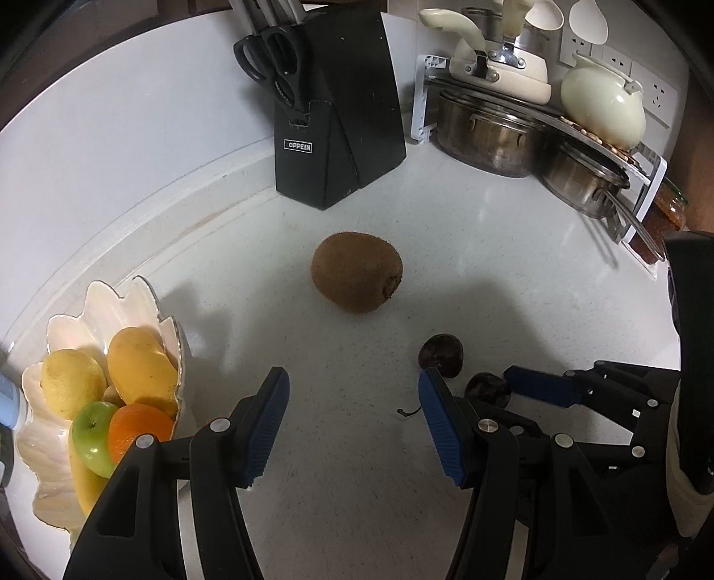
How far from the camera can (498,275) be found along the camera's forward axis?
0.737ft

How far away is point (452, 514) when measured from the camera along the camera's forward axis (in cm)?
11.5

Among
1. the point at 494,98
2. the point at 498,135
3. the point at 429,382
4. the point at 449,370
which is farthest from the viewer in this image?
the point at 498,135

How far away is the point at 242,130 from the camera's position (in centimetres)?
25.7

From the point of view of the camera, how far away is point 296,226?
0.269m

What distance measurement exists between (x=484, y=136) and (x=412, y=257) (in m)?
0.258

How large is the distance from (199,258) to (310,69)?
0.679 feet

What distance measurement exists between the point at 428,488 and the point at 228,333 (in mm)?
175

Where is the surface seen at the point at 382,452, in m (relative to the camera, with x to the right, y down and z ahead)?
(0.017, 0.087, 0.143)

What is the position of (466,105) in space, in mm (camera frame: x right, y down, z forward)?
(167, -291, 302)

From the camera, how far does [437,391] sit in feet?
0.316

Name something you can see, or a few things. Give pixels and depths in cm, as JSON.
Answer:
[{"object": "brown kiwi", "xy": [355, 272], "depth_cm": 16.7}, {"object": "shell-shaped white bowl", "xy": [120, 304], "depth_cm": 14.8}, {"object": "black knife block", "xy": [339, 116], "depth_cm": 21.1}, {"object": "stem", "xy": [406, 414], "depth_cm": 15.6}]

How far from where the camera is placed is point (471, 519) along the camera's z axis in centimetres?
4.3

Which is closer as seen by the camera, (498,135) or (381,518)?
(381,518)

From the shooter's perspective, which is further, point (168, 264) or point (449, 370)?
point (168, 264)

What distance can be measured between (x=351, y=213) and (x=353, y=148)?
0.071m

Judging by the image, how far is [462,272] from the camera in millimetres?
228

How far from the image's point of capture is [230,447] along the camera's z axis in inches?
2.61
